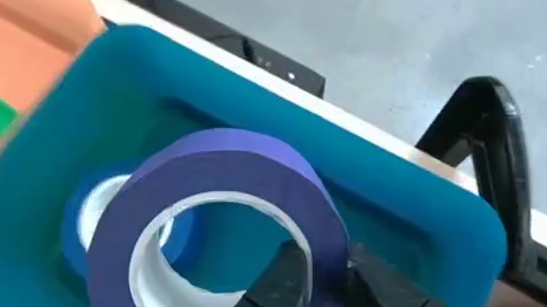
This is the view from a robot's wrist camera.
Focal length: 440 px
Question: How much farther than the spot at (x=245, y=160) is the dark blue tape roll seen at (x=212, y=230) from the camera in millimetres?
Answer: 125

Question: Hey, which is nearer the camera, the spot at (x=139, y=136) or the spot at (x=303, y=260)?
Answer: spot at (x=303, y=260)

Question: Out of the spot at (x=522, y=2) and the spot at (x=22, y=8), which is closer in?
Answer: spot at (x=22, y=8)

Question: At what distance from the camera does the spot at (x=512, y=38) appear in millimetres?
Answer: 1274

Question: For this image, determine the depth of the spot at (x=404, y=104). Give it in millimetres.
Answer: 1201

